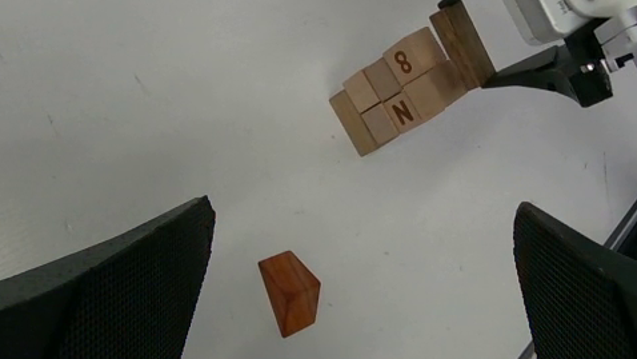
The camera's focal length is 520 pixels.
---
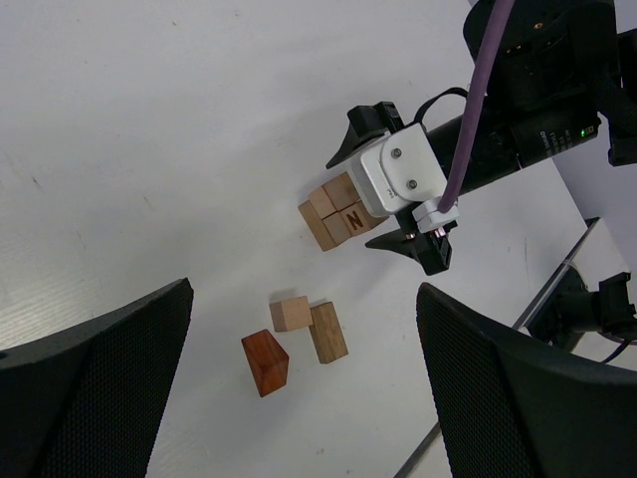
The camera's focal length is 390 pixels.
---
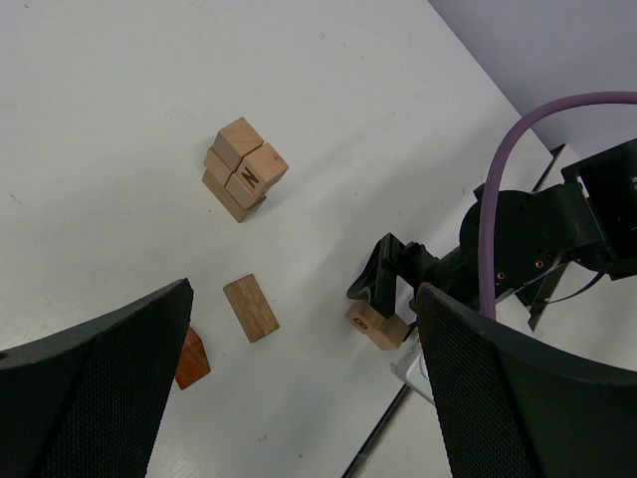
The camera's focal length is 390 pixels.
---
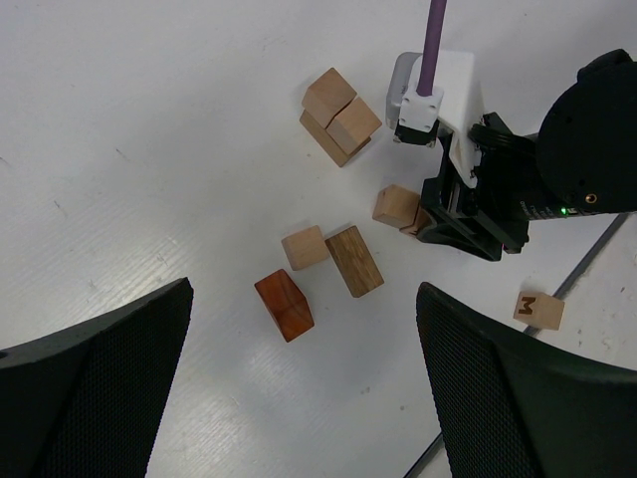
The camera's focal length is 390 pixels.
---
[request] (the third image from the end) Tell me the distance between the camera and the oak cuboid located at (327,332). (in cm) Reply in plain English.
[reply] The distance from the camera to the oak cuboid located at (327,332) is 41.0 centimeters.
